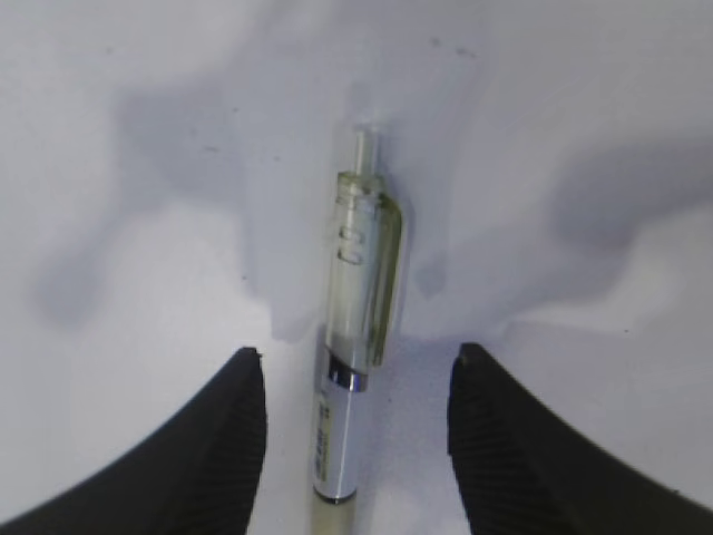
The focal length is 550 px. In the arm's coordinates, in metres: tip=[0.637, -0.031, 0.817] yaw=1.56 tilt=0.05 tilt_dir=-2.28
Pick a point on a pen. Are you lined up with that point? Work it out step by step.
Pen: pixel (368, 216)
Spot straight below the gripper: (354, 337)
Error right in the image ≈ 0.003 m
Error up in the image ≈ 0.029 m
Image right, in the arm's axes = (cos(yaw), sin(yaw)) = (cos(1.56), sin(1.56)) = (0.011, 1.000)
Image up, in the arm's axes = (-sin(yaw), cos(yaw)) = (-1.000, 0.011)
Move = error right × image right + error up × image up = 0.003 × (0.011, 1.000) + 0.029 × (-1.000, 0.011) = (-0.029, 0.003) m
New position = tip + move = (0.637, -0.031) + (-0.029, 0.003) = (0.608, -0.028) m
Length of the move = √((-0.029)² + 0.003²) = 0.029 m
Lined up (within 0.02 m)? 0.029 ≥ 0.02, so no
